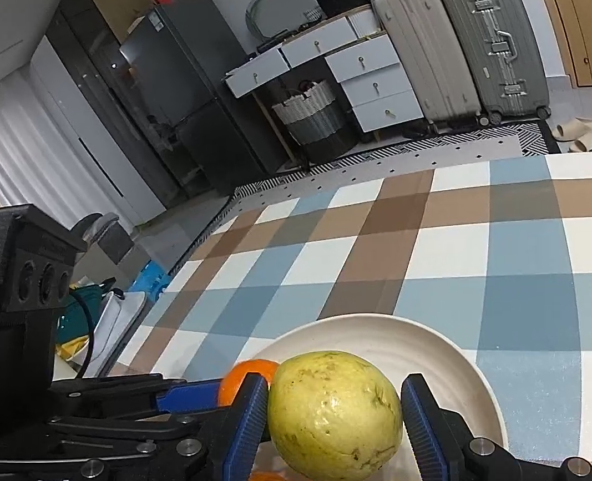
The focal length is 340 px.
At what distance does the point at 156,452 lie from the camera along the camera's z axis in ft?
0.293

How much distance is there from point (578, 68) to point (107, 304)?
2425mm

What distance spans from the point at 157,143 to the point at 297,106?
1340mm

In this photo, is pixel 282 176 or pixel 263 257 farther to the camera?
pixel 282 176

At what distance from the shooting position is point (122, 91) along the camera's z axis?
2.247 meters

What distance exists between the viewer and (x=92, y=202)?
3.057 meters

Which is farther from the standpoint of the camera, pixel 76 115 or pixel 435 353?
pixel 76 115

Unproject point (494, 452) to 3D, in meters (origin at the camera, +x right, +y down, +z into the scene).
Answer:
(0.047, 0.049, 0.059)

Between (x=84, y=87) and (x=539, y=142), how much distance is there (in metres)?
3.188

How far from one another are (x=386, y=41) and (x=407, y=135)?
1.708 feet

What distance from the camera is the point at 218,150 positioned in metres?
2.185

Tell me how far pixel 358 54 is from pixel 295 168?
0.837 metres

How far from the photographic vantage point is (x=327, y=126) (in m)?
1.824

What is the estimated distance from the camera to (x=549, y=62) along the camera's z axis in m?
1.352

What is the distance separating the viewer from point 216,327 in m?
0.339

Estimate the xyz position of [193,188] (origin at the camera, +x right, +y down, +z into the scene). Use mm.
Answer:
(-857, -453, 2747)

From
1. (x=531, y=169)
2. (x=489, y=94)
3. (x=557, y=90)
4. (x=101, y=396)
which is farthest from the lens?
(x=557, y=90)

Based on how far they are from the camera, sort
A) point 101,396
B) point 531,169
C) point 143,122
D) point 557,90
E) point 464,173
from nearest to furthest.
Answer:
point 101,396, point 531,169, point 464,173, point 557,90, point 143,122

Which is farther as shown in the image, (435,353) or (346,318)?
(346,318)

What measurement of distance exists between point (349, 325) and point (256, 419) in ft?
0.415

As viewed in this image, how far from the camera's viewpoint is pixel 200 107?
200.0 cm

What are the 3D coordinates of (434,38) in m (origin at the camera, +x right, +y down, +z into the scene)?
(0.574, -0.944, 1.253)

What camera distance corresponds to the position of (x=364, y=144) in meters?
1.880
